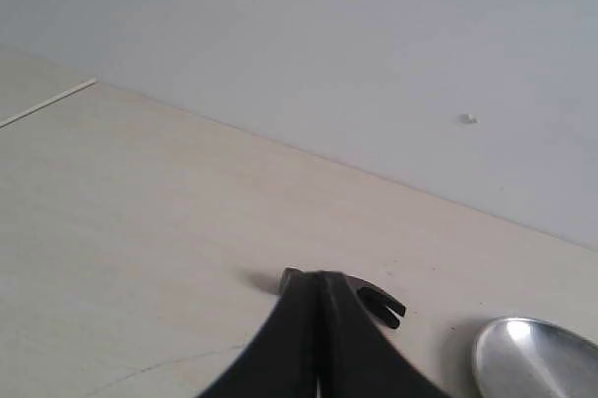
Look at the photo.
Is there a plate in this image? Answer yes or no. -> Yes.
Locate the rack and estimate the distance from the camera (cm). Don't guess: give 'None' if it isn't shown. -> None
